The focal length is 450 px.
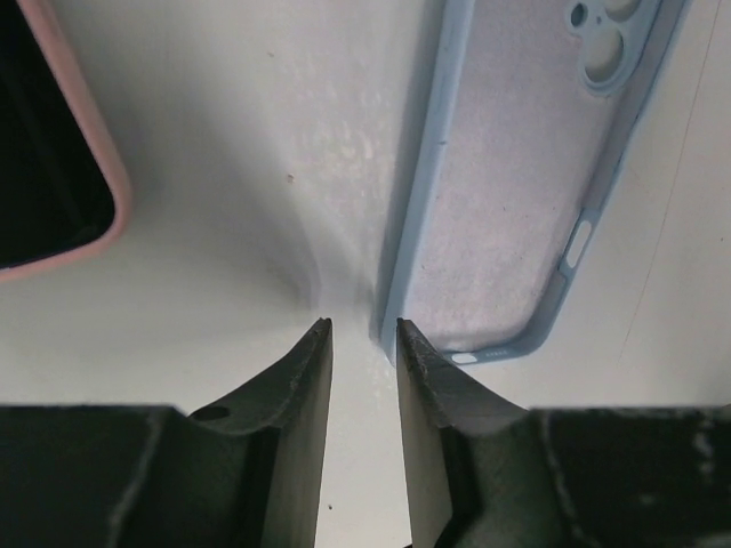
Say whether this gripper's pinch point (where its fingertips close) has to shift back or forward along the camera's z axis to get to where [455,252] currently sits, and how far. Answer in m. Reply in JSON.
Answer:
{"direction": "forward", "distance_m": 0.022}

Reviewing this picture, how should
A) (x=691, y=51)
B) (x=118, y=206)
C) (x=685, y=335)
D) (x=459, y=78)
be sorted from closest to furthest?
(x=118, y=206) → (x=459, y=78) → (x=691, y=51) → (x=685, y=335)

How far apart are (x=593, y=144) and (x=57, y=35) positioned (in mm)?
167

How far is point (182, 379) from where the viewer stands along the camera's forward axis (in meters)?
0.156

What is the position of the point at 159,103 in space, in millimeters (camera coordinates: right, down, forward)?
(-53, -43, 115)

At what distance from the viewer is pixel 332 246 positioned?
5.97 inches

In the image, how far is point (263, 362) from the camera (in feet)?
0.541

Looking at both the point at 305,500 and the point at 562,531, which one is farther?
the point at 305,500

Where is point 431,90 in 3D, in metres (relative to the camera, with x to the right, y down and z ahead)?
(0.019, -0.055, 0.137)

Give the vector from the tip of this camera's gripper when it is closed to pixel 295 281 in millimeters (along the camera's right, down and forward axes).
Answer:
(-23, -14, 4)

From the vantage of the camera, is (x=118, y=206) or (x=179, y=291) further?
(x=179, y=291)

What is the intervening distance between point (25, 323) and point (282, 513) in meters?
0.107

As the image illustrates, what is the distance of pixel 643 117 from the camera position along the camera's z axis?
0.170 metres

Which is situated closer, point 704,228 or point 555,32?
point 555,32

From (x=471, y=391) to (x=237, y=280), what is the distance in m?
0.087

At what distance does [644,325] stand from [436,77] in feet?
0.618

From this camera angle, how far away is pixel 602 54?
15.2 cm

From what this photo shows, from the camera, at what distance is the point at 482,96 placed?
0.144m

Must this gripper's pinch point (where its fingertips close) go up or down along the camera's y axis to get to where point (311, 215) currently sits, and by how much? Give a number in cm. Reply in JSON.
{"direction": "up", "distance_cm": 3.6}

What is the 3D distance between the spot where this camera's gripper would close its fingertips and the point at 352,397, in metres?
0.054

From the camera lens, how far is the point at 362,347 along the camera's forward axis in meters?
0.178

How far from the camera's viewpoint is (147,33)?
0.107 meters

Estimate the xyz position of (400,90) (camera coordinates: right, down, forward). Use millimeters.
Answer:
(10, -54, 134)

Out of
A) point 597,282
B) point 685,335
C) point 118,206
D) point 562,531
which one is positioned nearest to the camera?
point 562,531

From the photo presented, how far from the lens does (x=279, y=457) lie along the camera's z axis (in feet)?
0.201

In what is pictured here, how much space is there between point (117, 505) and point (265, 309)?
0.409ft

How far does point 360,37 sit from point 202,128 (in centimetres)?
4.9
